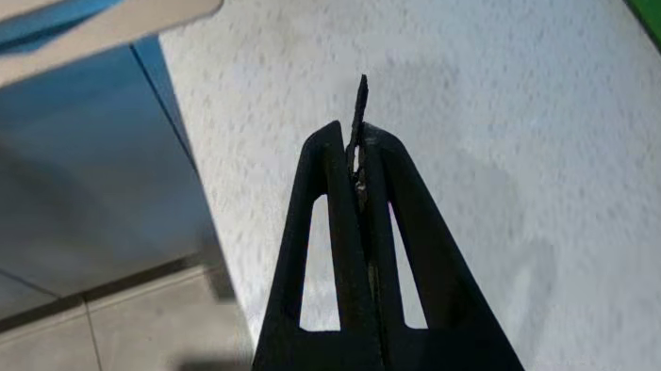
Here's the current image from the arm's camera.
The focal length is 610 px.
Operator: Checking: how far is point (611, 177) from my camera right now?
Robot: It's about 0.350 metres away.
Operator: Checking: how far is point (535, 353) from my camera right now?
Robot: It's about 0.314 metres away.
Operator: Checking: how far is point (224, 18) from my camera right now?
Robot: It's about 0.382 metres away.
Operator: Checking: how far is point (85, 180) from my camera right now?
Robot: It's about 0.633 metres away.
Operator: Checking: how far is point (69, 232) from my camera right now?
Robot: It's about 0.753 metres away.
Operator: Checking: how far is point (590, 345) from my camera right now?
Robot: It's about 0.316 metres away.
